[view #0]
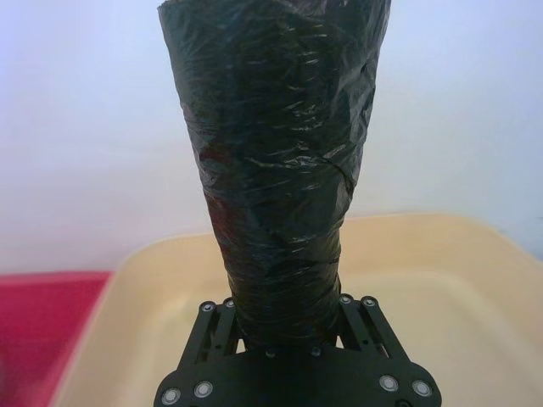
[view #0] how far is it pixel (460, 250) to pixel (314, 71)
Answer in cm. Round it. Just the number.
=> 33
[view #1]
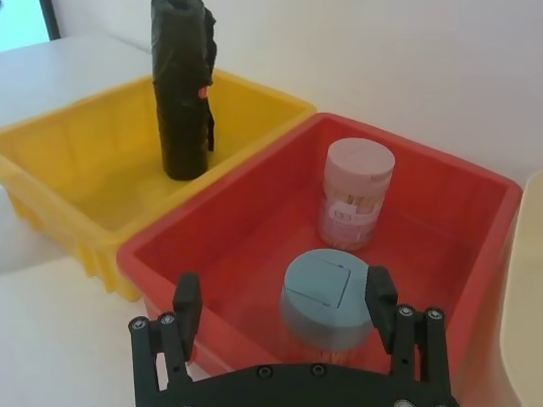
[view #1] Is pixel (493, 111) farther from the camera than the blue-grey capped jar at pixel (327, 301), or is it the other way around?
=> pixel (493, 111)
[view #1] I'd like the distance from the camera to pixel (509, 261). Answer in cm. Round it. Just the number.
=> 23
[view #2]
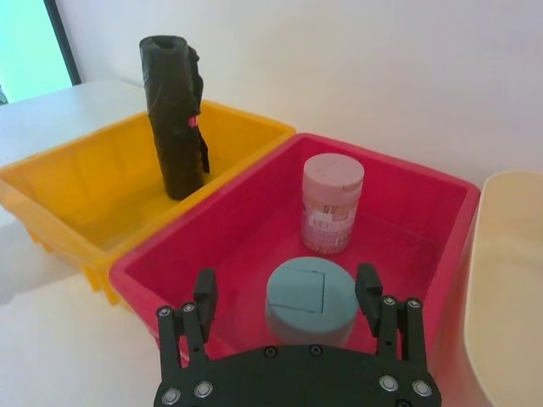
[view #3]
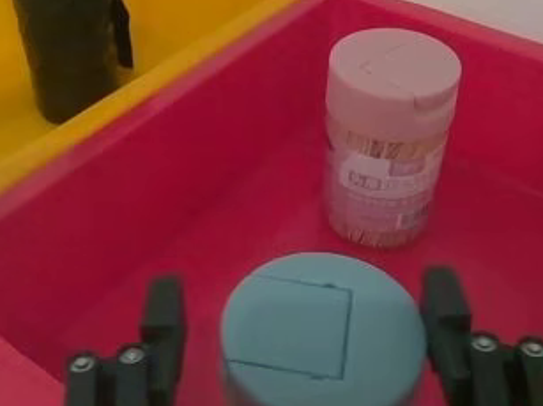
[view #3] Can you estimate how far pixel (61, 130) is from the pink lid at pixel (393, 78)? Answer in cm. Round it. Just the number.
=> 12
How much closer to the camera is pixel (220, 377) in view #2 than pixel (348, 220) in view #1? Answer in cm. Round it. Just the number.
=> 20
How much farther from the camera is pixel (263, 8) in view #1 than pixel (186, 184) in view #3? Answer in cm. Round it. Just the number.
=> 17
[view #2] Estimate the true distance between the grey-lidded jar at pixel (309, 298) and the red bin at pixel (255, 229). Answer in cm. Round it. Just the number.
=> 16
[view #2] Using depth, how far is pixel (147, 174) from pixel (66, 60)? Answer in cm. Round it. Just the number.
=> 60
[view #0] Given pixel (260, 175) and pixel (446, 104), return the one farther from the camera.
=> pixel (446, 104)
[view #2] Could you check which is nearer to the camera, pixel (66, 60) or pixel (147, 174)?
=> pixel (147, 174)
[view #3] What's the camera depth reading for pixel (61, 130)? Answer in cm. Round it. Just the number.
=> 24
